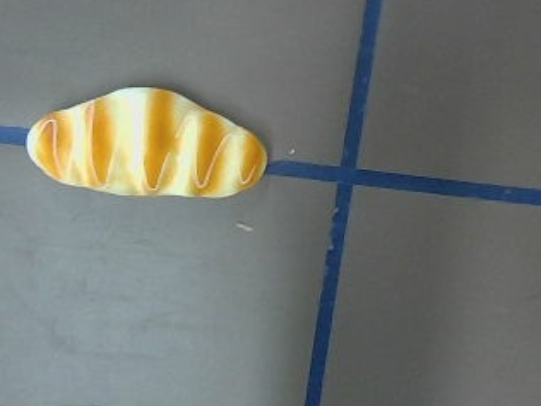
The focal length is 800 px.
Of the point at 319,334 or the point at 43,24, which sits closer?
the point at 43,24

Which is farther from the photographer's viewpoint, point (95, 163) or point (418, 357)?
point (418, 357)

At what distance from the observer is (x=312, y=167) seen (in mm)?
476

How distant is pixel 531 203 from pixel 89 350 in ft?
0.931

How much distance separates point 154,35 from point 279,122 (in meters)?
0.087

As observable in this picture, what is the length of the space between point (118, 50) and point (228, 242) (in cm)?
12.8

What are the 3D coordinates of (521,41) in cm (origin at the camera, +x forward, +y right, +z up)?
(46.8, 14.6, 9.4)

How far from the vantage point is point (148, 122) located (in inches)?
17.37

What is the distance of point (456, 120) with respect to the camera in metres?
0.474

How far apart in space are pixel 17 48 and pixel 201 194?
5.28 inches

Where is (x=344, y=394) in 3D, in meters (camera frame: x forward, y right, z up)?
(0.499, 0.047, -0.121)

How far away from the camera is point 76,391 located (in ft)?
1.626

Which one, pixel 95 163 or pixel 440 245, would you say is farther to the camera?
pixel 440 245

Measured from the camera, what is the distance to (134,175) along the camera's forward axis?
0.444 m

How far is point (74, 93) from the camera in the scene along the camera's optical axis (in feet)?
1.535

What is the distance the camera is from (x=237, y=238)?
0.482 m

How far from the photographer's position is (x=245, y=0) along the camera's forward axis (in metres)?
0.462

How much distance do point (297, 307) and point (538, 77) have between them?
19.8 cm

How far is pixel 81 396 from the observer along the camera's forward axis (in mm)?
496

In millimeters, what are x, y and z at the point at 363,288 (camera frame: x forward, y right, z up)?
(488, 57, -53)

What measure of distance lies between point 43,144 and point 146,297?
11.1 cm
